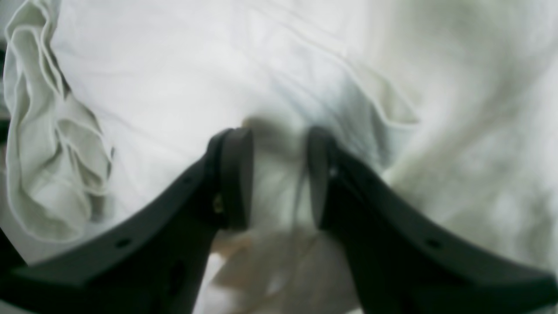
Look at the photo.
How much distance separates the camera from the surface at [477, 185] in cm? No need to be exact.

The camera is separated from the surface at [477, 185] by 10 cm.

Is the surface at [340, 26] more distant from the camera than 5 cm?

yes

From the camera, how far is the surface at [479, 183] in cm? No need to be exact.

The surface at [479, 183] appears at a camera distance of 10 cm.

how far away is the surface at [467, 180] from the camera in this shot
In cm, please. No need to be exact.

Relative to the camera, the surface at [467, 180] sits at a depth of 10 cm.

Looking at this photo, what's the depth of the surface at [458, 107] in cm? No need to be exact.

Seen from the camera, the surface at [458, 107] lies at a depth of 10 cm.

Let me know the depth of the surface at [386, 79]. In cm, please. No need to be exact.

The surface at [386, 79] sits 10 cm from the camera.

